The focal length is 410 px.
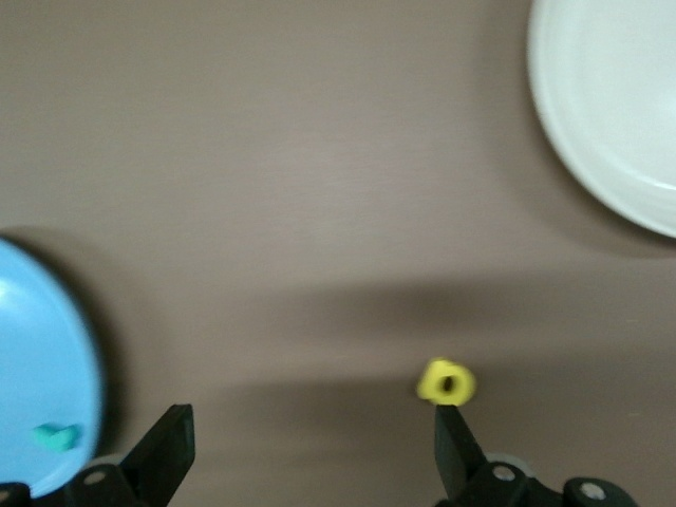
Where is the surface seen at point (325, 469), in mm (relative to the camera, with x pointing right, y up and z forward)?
(-9, -128, 247)

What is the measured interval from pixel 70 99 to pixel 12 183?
65 millimetres

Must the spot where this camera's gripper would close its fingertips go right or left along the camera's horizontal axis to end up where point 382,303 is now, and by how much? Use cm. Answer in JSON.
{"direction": "right", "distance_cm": 3.5}

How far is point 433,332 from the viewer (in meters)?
0.237

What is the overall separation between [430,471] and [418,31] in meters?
0.255

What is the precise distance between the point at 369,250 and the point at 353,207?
2.7 centimetres

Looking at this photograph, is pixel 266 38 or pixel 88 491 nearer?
pixel 88 491

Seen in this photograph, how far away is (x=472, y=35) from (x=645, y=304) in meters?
0.178

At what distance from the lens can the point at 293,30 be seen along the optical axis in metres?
0.236

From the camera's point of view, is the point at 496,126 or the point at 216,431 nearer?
the point at 496,126

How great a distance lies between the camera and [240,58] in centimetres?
24.0

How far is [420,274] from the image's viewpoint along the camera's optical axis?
23.6 cm

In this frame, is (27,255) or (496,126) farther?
(27,255)

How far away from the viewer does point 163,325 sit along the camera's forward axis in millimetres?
252

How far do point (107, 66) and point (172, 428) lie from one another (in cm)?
22.7

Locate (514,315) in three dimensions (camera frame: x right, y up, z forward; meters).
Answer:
(0.099, -0.033, 0.232)

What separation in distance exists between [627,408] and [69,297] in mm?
340

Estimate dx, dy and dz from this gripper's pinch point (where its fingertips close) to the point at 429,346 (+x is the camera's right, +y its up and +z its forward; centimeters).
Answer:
(6.1, 1.1, 7.3)

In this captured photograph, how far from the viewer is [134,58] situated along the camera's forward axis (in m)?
0.246

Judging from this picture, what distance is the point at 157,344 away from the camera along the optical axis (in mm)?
253

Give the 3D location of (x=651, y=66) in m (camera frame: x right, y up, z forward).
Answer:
(0.162, 0.100, 0.212)

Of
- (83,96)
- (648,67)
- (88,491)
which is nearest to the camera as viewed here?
(88,491)

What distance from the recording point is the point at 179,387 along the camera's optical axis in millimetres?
253

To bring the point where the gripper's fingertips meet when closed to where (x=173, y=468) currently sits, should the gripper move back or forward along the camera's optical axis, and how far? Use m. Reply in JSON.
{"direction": "back", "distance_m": 0.033}

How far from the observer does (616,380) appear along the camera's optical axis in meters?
0.228

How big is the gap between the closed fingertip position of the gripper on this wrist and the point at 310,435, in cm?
9.5

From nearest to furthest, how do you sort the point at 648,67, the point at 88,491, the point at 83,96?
the point at 88,491 < the point at 648,67 < the point at 83,96
